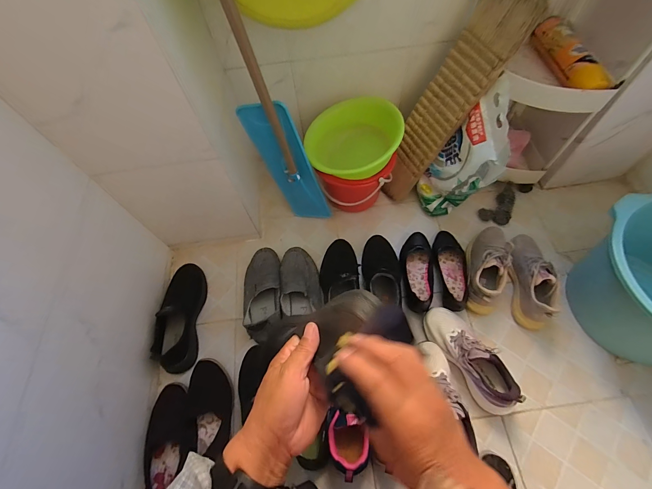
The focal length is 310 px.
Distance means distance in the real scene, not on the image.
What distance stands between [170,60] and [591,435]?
106.7 centimetres

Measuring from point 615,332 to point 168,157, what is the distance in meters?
1.045

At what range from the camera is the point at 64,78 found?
0.478 metres

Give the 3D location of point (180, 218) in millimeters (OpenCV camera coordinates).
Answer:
(-403, -71, 880)

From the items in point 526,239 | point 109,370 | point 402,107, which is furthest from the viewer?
point 402,107

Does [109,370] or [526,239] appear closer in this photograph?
[109,370]

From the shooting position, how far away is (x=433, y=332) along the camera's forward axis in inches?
28.48

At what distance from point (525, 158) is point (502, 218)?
199 mm

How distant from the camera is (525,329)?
0.742 meters

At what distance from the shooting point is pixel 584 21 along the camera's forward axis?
0.703 metres

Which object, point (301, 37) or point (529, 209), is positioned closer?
point (301, 37)

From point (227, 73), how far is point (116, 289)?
1.872ft

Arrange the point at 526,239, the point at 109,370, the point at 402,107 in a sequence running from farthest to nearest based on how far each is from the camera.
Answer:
1. the point at 402,107
2. the point at 526,239
3. the point at 109,370

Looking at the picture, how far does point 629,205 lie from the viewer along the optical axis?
63.5 centimetres

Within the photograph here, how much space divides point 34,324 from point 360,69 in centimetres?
86.5

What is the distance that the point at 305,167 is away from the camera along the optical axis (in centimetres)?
74.9

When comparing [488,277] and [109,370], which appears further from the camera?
[488,277]

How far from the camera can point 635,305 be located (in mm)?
602

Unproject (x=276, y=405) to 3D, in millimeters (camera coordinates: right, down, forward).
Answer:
(-45, 147, 281)

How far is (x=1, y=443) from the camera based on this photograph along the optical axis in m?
0.413

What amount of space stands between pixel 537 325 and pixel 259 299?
69.0 cm

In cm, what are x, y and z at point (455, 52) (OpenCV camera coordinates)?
(29.9, -44.2, 71.7)

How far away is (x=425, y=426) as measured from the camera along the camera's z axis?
0.777ft
